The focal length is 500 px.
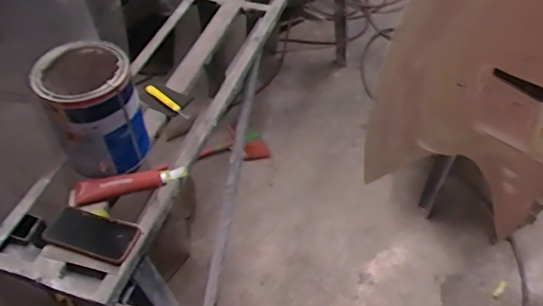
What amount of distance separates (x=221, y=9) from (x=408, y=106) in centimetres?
108.2

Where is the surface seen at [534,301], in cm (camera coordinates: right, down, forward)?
(87.5, 49.2, 165.5)

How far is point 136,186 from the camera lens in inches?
38.22

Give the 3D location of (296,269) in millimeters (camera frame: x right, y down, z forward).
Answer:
(89, 420, 1798)

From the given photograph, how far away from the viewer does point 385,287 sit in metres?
1.712

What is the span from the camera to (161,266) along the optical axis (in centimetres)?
171.5

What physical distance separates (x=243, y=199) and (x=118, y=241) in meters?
1.122

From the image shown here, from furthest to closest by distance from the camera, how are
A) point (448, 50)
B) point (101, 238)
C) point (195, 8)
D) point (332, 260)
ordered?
point (332, 260), point (195, 8), point (101, 238), point (448, 50)

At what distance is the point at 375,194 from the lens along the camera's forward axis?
196.4 centimetres

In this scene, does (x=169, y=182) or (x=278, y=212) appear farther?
(x=278, y=212)

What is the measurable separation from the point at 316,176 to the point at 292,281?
1.677 ft

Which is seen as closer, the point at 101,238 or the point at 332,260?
the point at 101,238

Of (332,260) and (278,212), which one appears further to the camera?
(278,212)

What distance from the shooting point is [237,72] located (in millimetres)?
1288

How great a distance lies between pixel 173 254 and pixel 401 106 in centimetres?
135.3

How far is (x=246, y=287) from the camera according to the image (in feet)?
5.817

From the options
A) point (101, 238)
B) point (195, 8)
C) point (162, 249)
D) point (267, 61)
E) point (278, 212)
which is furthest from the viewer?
point (267, 61)

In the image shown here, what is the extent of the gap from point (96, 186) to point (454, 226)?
1.391 m

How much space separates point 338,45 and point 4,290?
1960 millimetres

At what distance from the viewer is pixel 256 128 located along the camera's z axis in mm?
2463

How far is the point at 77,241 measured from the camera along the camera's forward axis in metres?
0.912

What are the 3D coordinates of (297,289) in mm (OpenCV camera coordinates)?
(91, 479, 1752)

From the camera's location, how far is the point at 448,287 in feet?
5.497
